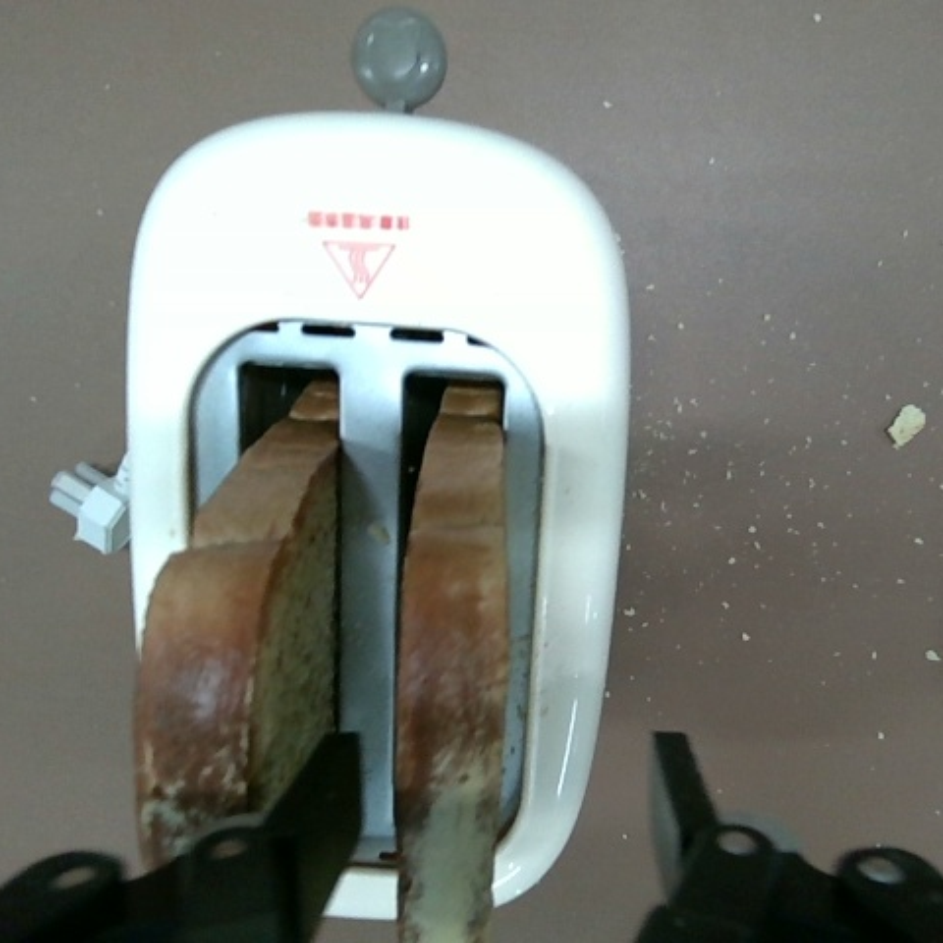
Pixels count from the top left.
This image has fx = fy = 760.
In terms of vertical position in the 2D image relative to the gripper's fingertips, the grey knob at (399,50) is further up.
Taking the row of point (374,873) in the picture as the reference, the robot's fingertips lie above it.
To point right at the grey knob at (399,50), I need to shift 1 in left and 7 in up.
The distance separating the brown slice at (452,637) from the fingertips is 2 in.
